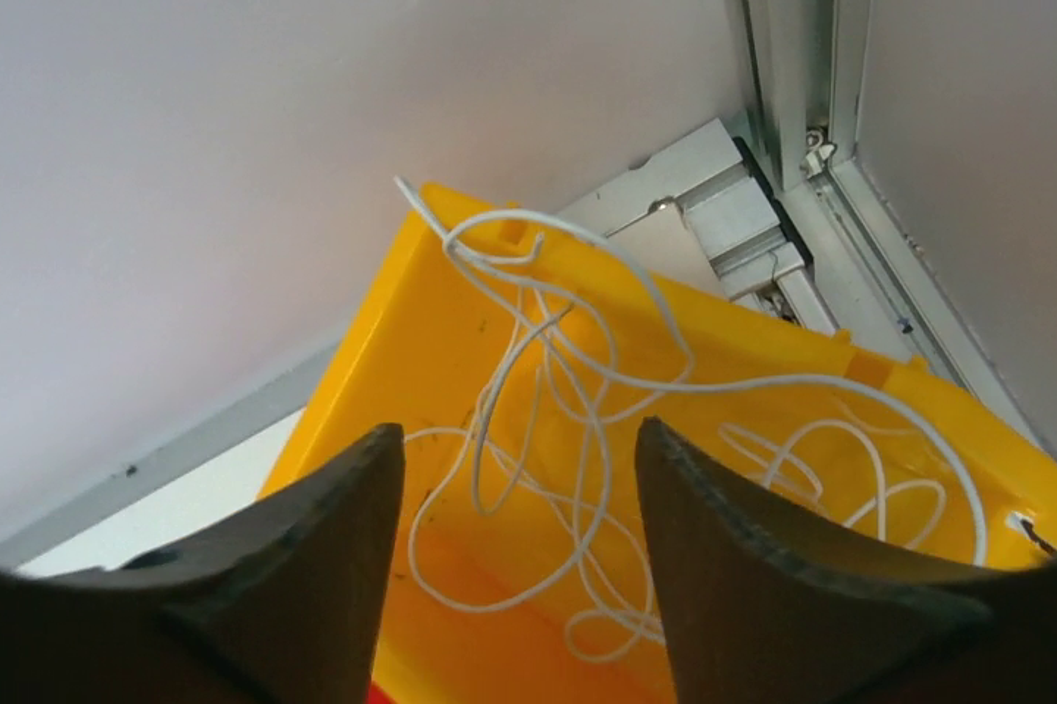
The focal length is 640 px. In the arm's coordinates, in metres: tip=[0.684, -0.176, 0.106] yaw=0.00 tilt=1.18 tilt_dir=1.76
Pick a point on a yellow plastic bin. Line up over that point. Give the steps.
Yellow plastic bin: pixel (417, 355)
Going straight down, the gripper lands at: (610, 459)
Offset right in the image ≈ -0.047 m
Offset up in the image ≈ 0.030 m
Image right, in the arm's axes = (cos(yaw), sin(yaw)) = (cos(0.00), sin(0.00)) = (1.000, 0.000)
Image up, in the arm's axes = (-sin(yaw), cos(yaw)) = (0.000, 1.000)
Move = offset right × image right + offset up × image up = -0.047 × (1.000, 0.000) + 0.030 × (0.000, 1.000) = (-0.047, 0.030) m
Goal = tip + move = (0.684, -0.176) + (-0.047, 0.030) = (0.637, -0.146) m
Length of the move = √((-0.047)² + 0.030²) = 0.056 m
Lined up already (within 0.02 m)? 0.056 ≥ 0.02, so no
